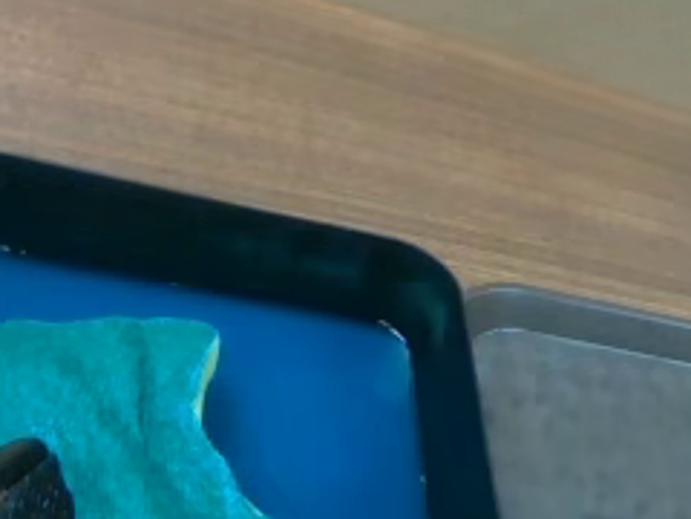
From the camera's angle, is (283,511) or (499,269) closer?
(283,511)

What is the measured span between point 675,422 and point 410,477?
0.130m

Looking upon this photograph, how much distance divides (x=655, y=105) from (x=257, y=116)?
316mm

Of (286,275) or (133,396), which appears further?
(286,275)

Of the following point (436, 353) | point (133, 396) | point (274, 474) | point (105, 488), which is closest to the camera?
point (105, 488)

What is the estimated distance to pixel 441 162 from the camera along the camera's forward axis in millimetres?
493

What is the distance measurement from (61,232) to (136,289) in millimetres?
32

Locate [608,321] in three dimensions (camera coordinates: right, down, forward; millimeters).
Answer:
(117, 28, 407)

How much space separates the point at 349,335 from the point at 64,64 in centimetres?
20.3

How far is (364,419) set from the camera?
335 mm

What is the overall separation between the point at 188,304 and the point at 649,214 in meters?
0.285

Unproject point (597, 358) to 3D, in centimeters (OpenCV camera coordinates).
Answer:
(10.9, 4.4, 40.0)

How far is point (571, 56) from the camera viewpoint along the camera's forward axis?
0.631 metres

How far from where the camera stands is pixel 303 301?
1.195ft

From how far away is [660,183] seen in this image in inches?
21.85

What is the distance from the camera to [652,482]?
0.353 metres

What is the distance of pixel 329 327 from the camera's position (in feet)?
1.195

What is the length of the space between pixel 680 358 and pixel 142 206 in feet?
0.793

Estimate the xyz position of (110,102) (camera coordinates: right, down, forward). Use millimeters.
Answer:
(-104, -72, 448)

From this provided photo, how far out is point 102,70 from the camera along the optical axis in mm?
466

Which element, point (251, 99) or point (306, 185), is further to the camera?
point (251, 99)

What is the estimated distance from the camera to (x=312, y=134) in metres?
0.479

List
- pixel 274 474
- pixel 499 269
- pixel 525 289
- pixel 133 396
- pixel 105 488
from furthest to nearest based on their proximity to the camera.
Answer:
1. pixel 499 269
2. pixel 525 289
3. pixel 274 474
4. pixel 133 396
5. pixel 105 488
